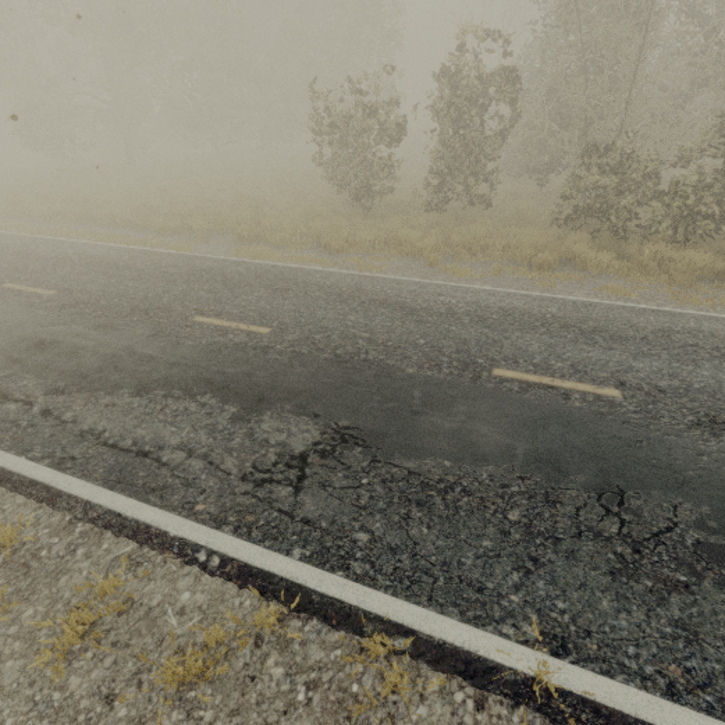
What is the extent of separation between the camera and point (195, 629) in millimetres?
3171

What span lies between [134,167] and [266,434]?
27521 mm

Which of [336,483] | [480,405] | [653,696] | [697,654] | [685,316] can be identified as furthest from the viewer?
[685,316]

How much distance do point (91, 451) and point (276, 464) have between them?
2.10 meters

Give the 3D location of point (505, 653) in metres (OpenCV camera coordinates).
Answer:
(0.97, 1.98, 2.95)

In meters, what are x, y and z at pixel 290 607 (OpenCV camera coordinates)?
(-0.57, 1.91, 3.33)

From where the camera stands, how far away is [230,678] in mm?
2921

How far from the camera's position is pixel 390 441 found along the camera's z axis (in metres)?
4.81

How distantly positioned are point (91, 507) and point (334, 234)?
31.3 feet

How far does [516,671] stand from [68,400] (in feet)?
18.7

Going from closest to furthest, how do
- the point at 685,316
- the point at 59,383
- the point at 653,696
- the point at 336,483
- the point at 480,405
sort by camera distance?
the point at 653,696 < the point at 336,483 < the point at 480,405 < the point at 59,383 < the point at 685,316

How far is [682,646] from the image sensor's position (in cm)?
303

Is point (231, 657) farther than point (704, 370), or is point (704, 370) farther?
point (704, 370)

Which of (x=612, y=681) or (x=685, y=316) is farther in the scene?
(x=685, y=316)

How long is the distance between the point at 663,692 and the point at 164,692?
3253 millimetres

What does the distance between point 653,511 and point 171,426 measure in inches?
195

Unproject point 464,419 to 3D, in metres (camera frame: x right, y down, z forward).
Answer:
(1.15, 0.67, 5.14)

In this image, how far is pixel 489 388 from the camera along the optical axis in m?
5.70

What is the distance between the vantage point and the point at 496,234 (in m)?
12.5

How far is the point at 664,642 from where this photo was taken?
305 centimetres

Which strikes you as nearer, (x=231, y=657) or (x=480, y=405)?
(x=231, y=657)

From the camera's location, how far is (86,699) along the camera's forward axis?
278 centimetres

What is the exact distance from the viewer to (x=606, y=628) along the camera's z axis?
123 inches
